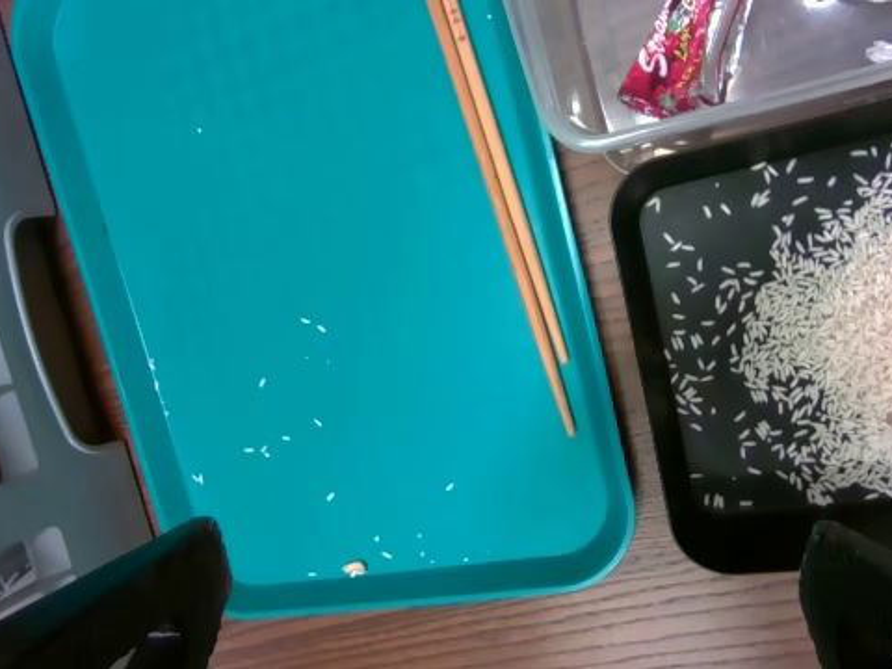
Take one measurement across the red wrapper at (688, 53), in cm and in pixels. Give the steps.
True size ≈ 3.9 cm
Edge pixels: (649, 37), (731, 71)
Size in pixels = √((731 − 649)² + (71 − 37)²) = 89 px
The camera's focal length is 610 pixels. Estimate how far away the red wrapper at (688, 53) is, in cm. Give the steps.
Distance = focal length × true size / size in pixels = 610 × 3.9 / 89 = 26.7 cm
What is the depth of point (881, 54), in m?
0.246
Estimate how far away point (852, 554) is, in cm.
8.2
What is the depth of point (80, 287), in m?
0.390
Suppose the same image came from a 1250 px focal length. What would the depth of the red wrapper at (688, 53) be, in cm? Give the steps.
Distance = focal length × true size / size in pixels = 1250 × 3.9 / 89 = 54.8 cm
